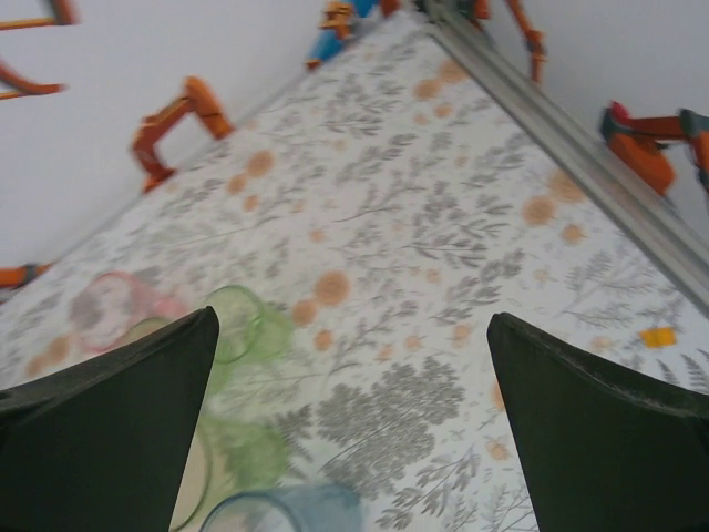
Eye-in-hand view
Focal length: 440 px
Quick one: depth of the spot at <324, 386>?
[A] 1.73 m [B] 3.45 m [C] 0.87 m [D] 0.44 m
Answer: D
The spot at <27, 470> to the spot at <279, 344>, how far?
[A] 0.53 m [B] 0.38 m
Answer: B
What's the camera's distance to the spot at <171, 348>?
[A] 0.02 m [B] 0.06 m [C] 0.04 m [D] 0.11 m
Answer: D
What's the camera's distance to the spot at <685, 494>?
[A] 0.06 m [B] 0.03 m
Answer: A
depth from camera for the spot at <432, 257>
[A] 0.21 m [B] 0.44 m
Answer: B
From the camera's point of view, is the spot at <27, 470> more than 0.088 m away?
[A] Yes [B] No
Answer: B
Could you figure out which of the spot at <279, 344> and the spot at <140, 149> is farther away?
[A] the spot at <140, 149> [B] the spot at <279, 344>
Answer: A
